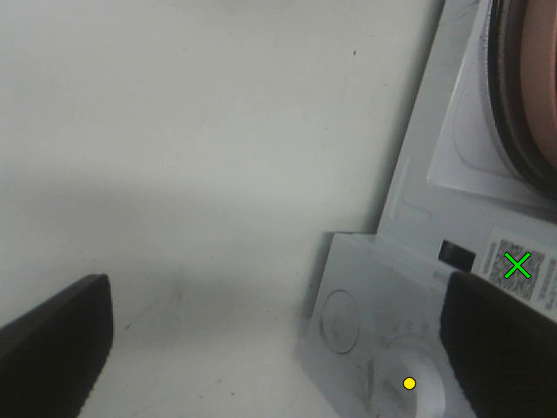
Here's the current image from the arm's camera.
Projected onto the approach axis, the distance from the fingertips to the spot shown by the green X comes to fifty-five millimetres.
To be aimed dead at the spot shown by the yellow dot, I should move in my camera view down.
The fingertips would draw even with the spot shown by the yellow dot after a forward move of fifty-one millimetres.
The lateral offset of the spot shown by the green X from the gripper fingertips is one hundred millimetres right.
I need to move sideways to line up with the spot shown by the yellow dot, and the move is sixty millimetres right.
